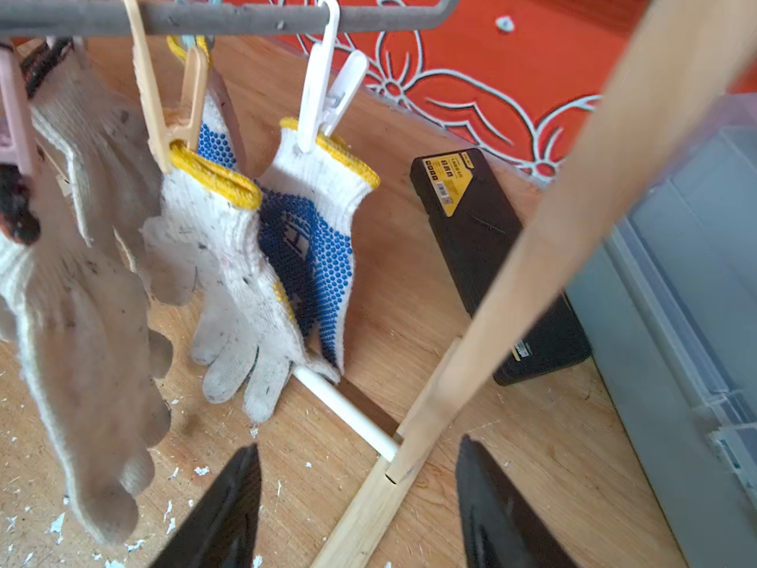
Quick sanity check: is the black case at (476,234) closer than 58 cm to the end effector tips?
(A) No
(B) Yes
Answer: (B)
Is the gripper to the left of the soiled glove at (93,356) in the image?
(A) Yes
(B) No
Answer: (B)
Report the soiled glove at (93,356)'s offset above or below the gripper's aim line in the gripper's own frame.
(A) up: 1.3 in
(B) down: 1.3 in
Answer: (B)
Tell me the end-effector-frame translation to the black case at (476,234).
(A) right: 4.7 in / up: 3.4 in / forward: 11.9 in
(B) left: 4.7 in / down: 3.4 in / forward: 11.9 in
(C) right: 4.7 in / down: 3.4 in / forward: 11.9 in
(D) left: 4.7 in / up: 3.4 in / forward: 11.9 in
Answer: (C)
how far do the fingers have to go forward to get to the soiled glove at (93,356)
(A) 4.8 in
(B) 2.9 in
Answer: (B)
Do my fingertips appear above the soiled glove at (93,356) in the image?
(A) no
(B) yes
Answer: (A)
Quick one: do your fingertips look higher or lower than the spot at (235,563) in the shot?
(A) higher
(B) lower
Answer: (A)
